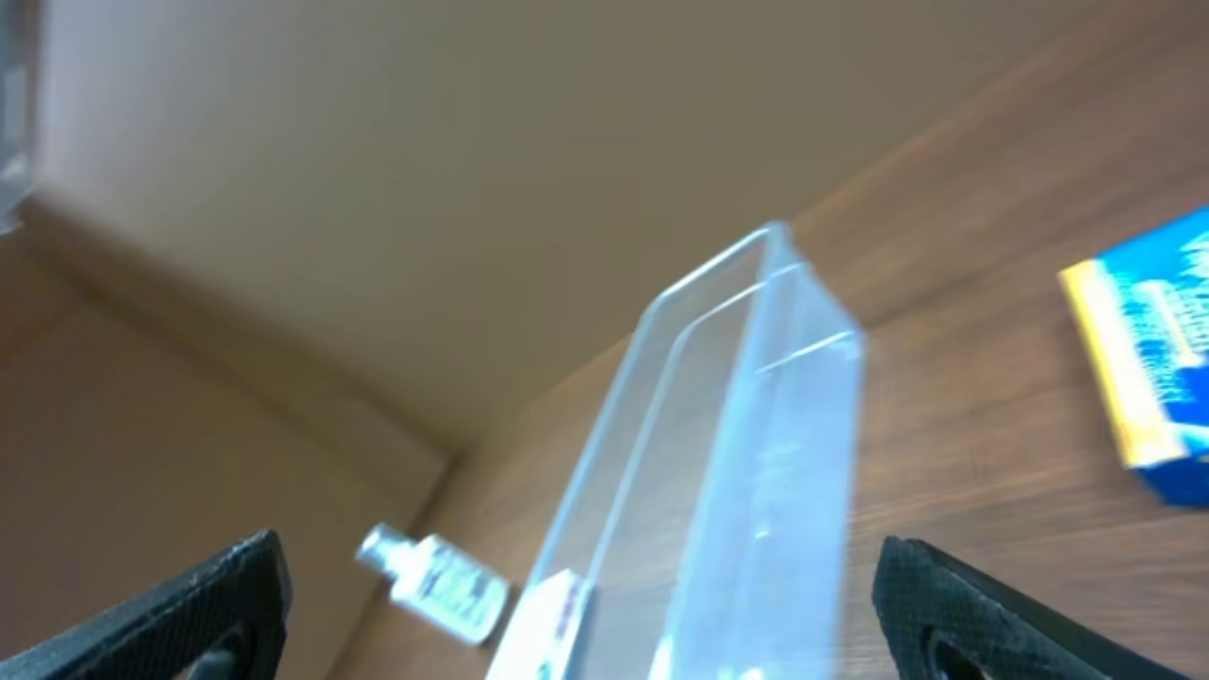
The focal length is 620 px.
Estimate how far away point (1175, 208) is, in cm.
28.5
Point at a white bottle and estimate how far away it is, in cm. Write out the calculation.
Pixel: (446, 586)
Edge pixels: (363, 540), (499, 615)
Apparent size = √((499 - 363)² + (615 - 540)²) = 155 px
Actual size ≈ 13.7 cm
Depth = focal length · actual size / apparent size = 620 · 13.7 / 155 = 54.8 cm
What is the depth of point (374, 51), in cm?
60.6
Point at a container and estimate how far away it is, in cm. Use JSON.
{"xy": [703, 548], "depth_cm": 23.4}
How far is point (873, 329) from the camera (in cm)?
40.3
